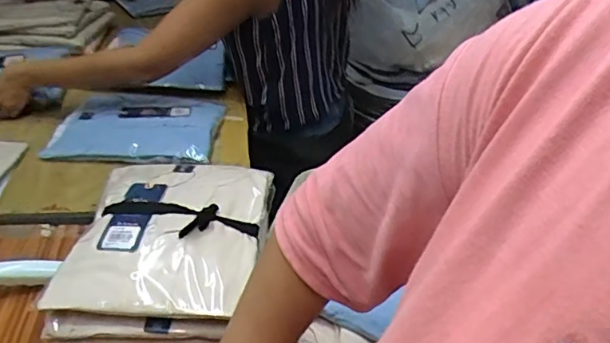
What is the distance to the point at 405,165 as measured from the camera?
30.6 centimetres

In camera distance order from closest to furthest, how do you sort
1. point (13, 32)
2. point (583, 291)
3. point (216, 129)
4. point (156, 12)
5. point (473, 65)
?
point (583, 291) < point (473, 65) < point (216, 129) < point (13, 32) < point (156, 12)

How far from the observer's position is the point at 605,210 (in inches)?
6.74

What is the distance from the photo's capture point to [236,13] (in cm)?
105.6

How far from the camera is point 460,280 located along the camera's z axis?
0.690ft

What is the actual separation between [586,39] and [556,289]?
9.7 cm

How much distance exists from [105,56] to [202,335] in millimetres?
557

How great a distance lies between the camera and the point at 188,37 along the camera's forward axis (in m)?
0.984

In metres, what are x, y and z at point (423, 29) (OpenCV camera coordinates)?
(0.330, -0.395, 1.455)

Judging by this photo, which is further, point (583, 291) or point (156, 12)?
point (156, 12)

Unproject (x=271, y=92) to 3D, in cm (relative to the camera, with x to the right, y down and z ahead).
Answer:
(-6.5, -15.2, 100.7)

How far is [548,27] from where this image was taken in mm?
218

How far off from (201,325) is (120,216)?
0.538 ft

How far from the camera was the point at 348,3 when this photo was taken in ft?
3.501

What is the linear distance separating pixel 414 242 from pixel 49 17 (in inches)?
43.33

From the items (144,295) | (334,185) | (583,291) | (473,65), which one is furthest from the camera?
(144,295)

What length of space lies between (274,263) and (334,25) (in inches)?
29.08

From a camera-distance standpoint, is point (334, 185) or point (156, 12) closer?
point (334, 185)

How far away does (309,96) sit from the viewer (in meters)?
1.064

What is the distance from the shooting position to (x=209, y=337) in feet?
1.744

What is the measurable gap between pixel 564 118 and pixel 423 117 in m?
0.103

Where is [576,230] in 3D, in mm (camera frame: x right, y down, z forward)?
(92, 20, 177)

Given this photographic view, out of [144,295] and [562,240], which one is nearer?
[562,240]
